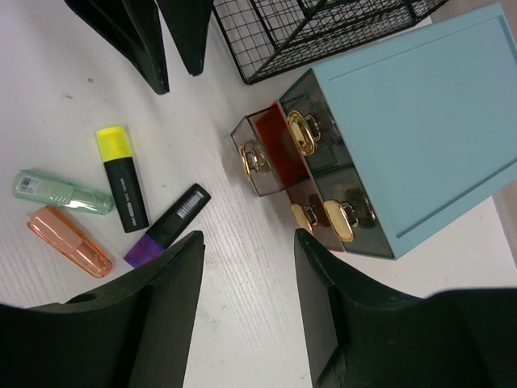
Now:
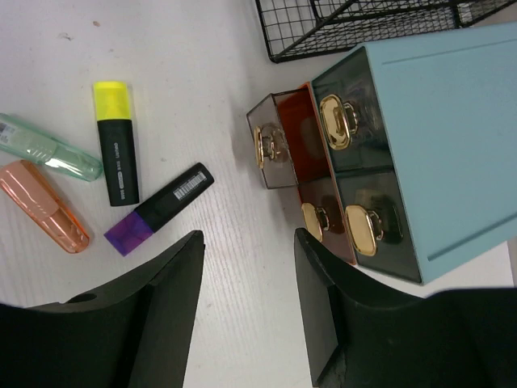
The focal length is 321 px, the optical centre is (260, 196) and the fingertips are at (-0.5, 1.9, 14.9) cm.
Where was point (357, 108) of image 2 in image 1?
[318, 118]
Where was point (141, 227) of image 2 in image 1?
[153, 246]
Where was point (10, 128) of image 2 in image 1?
[33, 181]
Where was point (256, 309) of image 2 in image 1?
[266, 305]
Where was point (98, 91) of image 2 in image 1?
[101, 137]
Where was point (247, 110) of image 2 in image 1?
[230, 130]
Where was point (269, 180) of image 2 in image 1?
[259, 189]
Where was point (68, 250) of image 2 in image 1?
[95, 275]
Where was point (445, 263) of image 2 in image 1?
[413, 238]
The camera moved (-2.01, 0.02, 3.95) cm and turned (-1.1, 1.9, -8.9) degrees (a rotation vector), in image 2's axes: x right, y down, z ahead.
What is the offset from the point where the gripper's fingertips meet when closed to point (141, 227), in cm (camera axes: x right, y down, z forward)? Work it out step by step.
Match in image 1: (153, 246)
Lens distortion: small
With the camera's turn undone = (153, 246) rotated by (1.1, -1.9, 8.9) degrees = (135, 222)
Disparity in x = 135 - 141 = -6 px, too small to triangulate
Depth ~ 27.0 cm
Right of the camera = (x - centre x) * depth / focal length = (141 - 260) * 27.0 / 321 = -10.0 cm
Down from the camera = (y - centre y) * depth / focal length = (227 - 196) * 27.0 / 321 = 2.6 cm
Offset = (right, down, depth) - fingertips = (-10.0, 2.6, 27.0) - (-0.5, 1.9, 14.9) = (-9.5, 0.7, 12.1) cm
Would closing now pinch that exact spot? no
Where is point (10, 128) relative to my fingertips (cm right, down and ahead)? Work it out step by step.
Match in image 1: (33, 181)
Lens distortion: small
With the camera's turn undone = (33, 181) rotated by (1.1, -1.9, 8.9) degrees = (22, 138)
Disparity in x = 22 - 10 = 12 px
Pixels from centre = 22 - 260 = -238 px
Depth = (focal length * move right - pixels from centre * move ahead) / disparity = (321 * (-2.01) - (-238) * 3.95) / 12 = (-645.21 - (-940.1)) / 12 = 294.89 / 12 = 24.6 cm
Right of the camera ~ -19.5 cm
Down from the camera ~ -5.3 cm
Offset = (right, down, depth) - fingertips = (-19.5, -5.3, 24.6) - (-0.5, 1.9, 14.9) = (-19.0, -7.2, 9.7) cm
Would closing now pinch that exact spot? no
